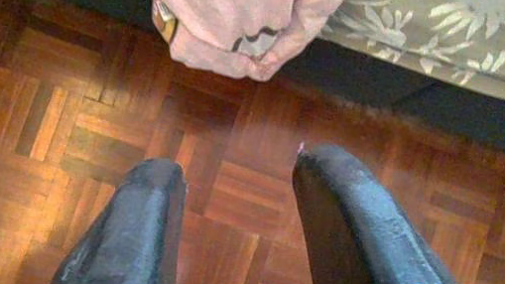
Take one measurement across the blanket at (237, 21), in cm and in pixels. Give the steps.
True size ≈ 20.0 cm
Edge pixels: (154, 21), (325, 21)
Size in pixels = 325 − 154 = 171 px
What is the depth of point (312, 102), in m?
0.727
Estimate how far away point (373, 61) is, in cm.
54.8
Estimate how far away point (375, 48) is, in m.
0.505
